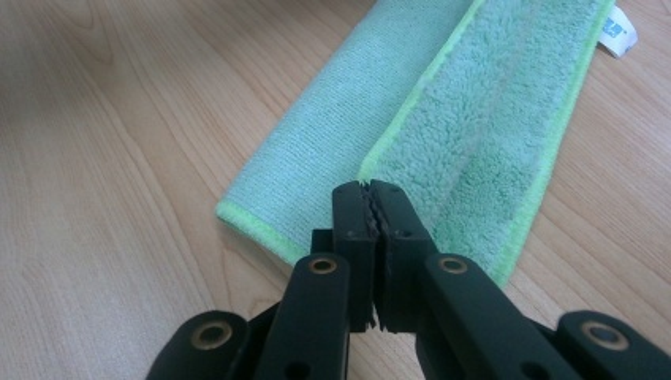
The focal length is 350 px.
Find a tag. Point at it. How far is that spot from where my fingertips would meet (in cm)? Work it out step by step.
Where the fingertips would meet: at (362, 209), depth ≈ 11.2 cm
Tag: at (617, 29), depth ≈ 19.4 cm
Ahead = object depth - fingertip depth = 19.4 - 11.2 = 8.2 cm
Right of the fingertips ≈ 15.2 cm
Down from the fingertips ≈ -9.8 cm
Total distance = √(ahead² + right² + down²) = √(8.2² + 15.2² + (-9.8)²) = 19.9 cm
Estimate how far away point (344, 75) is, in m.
0.18
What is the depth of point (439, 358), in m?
0.06
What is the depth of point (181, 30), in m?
0.22
